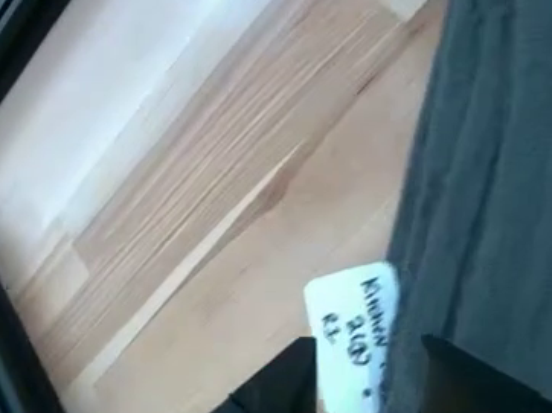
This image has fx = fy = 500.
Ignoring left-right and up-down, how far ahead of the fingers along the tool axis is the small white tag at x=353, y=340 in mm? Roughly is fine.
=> 59
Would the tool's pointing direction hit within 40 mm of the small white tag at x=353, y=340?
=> yep
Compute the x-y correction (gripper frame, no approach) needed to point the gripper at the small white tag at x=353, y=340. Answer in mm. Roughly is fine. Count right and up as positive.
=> -1, -25
